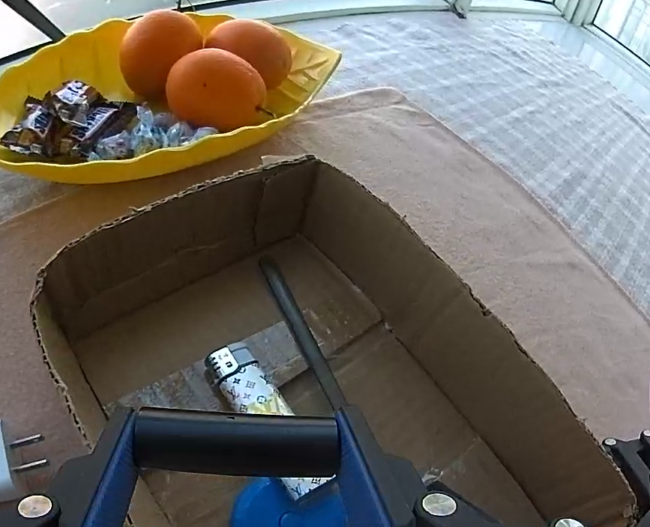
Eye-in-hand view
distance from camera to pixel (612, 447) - 19.6 cm
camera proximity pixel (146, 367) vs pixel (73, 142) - pixel (146, 367)
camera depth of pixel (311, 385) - 22.3 cm
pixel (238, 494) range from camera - 18.1 cm
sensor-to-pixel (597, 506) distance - 17.6 cm
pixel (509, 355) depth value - 20.1 cm
